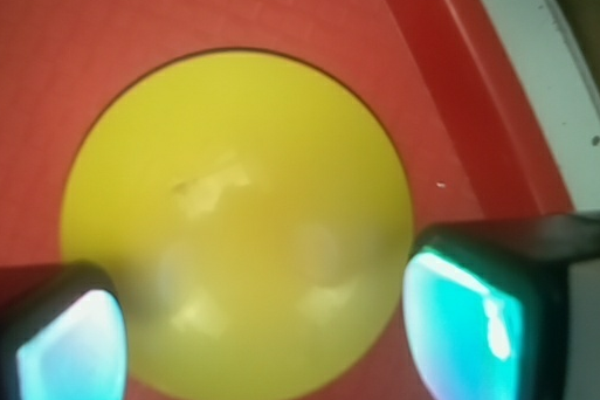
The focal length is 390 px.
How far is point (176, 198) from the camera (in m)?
0.072
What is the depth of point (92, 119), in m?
0.109
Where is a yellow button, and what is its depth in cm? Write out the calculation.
Position in the image: (234, 188)
Edges: (121, 299), (388, 139)
Apparent size = √((388 − 121)² + (299 − 139)²) = 311 px
Physical size ≈ 6.1 cm
Distance from the camera = focal length × physical size ÷ apparent size = 390 × 6.1 ÷ 311 = 7.6 cm
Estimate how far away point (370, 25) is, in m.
0.117
